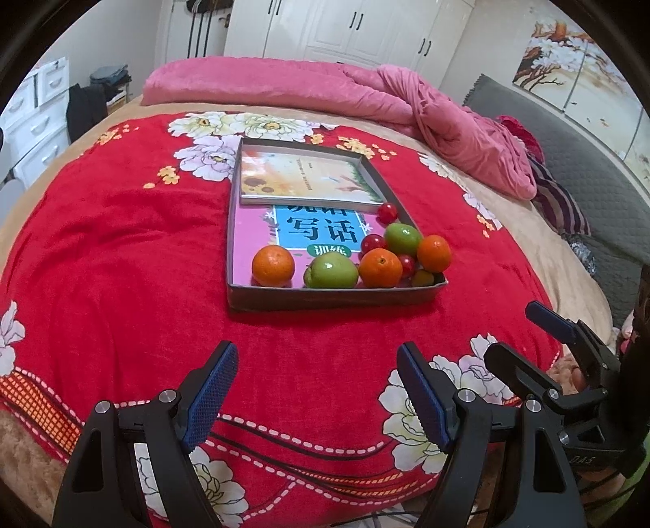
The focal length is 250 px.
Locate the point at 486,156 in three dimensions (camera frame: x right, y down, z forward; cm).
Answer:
(52.5, -38.4, 59.4)

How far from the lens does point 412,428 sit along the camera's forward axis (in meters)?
0.18

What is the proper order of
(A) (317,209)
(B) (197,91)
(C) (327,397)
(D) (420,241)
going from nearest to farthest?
(C) (327,397)
(D) (420,241)
(A) (317,209)
(B) (197,91)

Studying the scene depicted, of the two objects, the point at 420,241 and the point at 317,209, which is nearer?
the point at 420,241

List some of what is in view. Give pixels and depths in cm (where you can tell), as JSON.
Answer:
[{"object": "shallow grey tray", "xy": [325, 299], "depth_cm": 21.3}, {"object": "rolled pink quilt", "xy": [309, 91], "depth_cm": 60.0}, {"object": "grey headboard", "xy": [569, 163]}]

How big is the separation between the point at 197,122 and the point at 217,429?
518 millimetres

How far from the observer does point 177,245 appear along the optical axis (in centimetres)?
23.4

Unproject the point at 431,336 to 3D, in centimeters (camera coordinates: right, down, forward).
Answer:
(11.8, 6.2, 24.1)

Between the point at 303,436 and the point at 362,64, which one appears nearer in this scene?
the point at 303,436

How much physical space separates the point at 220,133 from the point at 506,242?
59.6cm

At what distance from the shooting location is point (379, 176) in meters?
0.38

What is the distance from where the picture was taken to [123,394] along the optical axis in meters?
0.13

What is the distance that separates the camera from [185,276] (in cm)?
21.1

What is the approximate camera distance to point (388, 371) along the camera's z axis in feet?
0.68

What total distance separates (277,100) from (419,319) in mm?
698

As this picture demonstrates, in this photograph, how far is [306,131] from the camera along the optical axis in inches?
18.63

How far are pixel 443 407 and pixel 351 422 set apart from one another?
12.8 cm

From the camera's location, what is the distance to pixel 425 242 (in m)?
0.24
